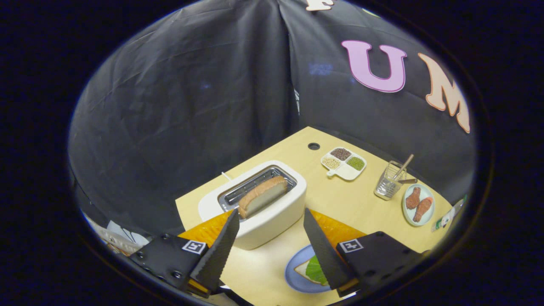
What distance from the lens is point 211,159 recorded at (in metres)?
0.733

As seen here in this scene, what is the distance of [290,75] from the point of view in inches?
29.58

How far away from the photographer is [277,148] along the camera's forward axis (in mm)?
657

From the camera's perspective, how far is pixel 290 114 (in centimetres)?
91.5

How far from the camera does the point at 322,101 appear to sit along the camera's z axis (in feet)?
2.331

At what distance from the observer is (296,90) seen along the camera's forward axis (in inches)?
31.30

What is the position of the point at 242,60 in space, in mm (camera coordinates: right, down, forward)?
(-174, -586, 543)

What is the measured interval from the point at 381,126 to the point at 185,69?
984 mm

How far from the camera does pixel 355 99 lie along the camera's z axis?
55.8cm

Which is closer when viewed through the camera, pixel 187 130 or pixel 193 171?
pixel 187 130

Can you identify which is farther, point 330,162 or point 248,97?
point 248,97

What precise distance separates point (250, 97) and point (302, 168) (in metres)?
0.518

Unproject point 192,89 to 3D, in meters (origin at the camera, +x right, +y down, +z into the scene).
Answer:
(-0.386, -0.365, 0.489)

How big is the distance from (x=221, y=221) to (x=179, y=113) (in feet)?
2.103

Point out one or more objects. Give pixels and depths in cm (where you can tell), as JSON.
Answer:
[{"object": "white toaster", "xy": [272, 214], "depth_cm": 21.6}, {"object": "orange mat", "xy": [335, 229], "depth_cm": 9.2}, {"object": "blue plate", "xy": [291, 270]}]

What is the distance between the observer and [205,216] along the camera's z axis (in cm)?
21.5

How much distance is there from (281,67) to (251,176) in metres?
0.777

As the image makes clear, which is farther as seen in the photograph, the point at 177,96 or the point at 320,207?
the point at 177,96
